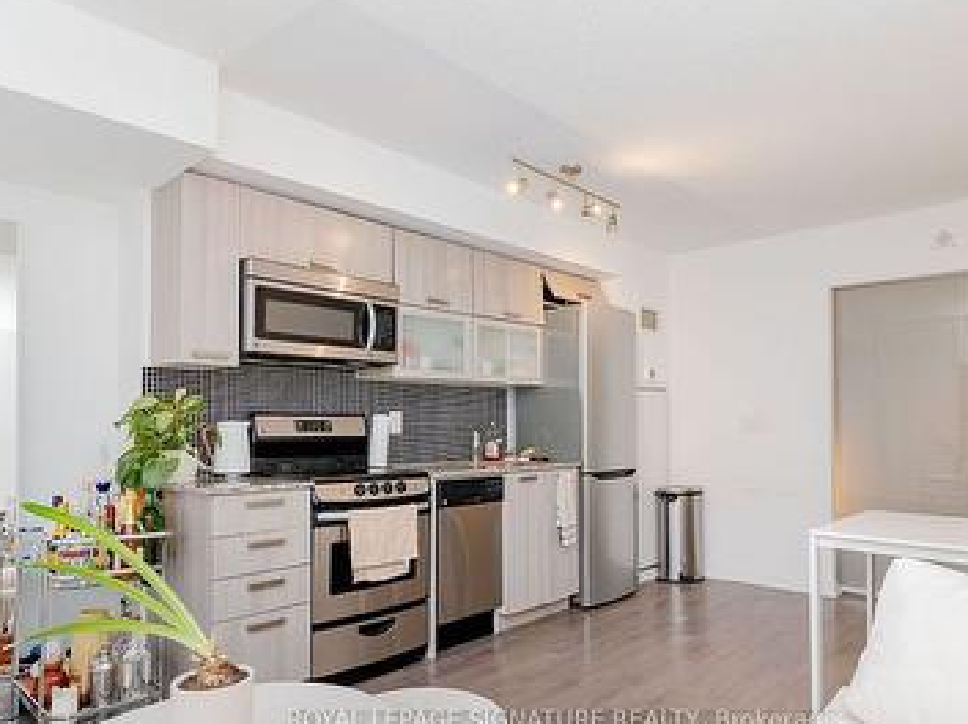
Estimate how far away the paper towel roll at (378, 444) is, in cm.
385.3
